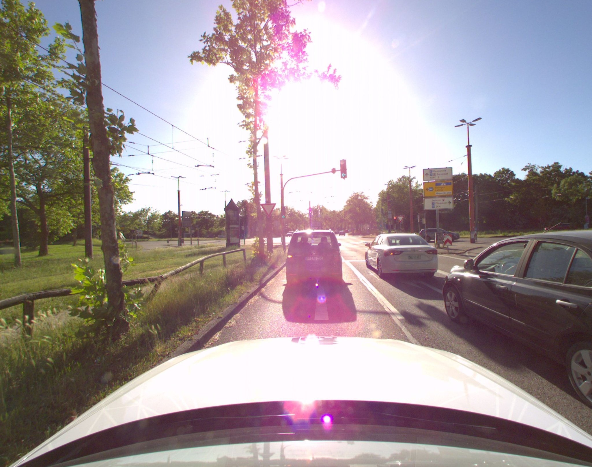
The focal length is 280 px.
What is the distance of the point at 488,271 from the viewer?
3.74m

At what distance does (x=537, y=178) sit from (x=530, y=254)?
75304 millimetres

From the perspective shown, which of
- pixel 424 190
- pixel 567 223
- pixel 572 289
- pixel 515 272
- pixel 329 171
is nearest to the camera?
pixel 572 289

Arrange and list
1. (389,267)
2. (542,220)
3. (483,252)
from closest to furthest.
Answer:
(483,252)
(389,267)
(542,220)

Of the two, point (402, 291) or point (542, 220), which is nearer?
point (402, 291)

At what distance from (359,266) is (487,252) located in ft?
26.4

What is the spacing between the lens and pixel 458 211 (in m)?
62.1

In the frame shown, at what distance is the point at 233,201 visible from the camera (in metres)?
31.2

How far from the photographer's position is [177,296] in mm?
5281

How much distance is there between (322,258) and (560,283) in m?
5.57

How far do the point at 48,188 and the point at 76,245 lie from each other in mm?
18543

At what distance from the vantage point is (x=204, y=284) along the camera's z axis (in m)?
7.25

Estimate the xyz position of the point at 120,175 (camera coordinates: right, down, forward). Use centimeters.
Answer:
(-1833, -604, 3040)

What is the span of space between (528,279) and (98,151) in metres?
5.45

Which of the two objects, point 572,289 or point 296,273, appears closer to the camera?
point 572,289

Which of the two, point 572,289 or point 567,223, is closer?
point 572,289

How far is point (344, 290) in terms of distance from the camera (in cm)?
752

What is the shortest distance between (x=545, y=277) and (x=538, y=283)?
28cm

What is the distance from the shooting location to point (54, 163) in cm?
2483

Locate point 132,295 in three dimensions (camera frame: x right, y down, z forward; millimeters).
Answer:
(-2228, 830, 3959)

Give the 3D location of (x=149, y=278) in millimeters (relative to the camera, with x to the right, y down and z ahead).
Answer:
(-2311, 705, 4582)

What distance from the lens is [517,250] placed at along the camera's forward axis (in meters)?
3.38

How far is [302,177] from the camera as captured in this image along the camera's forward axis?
58.6 feet
